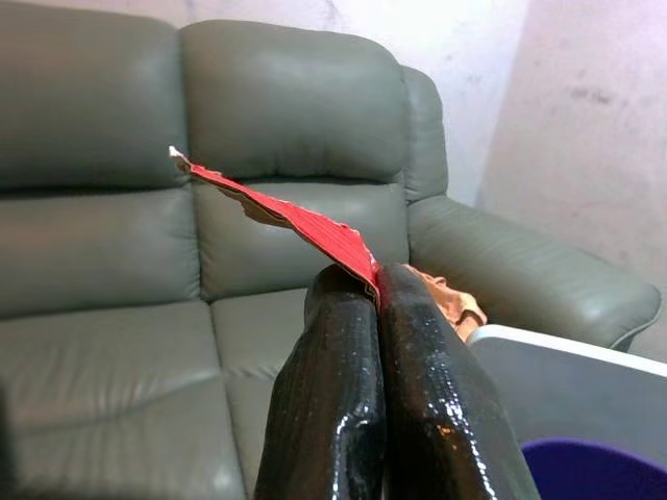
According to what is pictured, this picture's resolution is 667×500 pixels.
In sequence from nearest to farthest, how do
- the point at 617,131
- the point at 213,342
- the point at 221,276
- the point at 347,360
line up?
the point at 347,360
the point at 213,342
the point at 221,276
the point at 617,131

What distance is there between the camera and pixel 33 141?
792mm

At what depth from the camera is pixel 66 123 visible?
0.795 metres

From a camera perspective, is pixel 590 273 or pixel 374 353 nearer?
pixel 374 353

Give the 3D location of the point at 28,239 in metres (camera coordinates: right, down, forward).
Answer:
(-0.596, -0.025, 0.796)

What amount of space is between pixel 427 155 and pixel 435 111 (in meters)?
0.131

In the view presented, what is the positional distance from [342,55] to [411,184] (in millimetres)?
362

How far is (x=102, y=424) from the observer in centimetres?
56.3

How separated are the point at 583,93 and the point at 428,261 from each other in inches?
26.82

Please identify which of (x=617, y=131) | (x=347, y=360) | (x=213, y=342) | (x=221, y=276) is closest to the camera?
(x=347, y=360)

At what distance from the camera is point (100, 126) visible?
0.805 metres

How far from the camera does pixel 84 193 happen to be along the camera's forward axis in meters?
0.840

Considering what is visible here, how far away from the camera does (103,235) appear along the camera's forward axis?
82.0 cm

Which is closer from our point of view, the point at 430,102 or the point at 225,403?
the point at 225,403

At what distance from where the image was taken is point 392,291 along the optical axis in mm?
78

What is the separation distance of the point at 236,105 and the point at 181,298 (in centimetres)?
41.3

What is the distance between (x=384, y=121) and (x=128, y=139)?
0.557 m

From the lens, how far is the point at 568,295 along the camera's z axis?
0.799m

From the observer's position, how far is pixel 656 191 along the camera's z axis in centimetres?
100.8

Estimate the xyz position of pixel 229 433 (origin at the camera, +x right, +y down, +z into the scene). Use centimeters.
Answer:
(-14.7, 24.8, 56.6)

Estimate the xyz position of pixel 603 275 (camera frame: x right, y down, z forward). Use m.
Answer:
(0.534, 0.047, 0.830)

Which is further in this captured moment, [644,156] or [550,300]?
[644,156]

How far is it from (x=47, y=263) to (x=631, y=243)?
1352mm
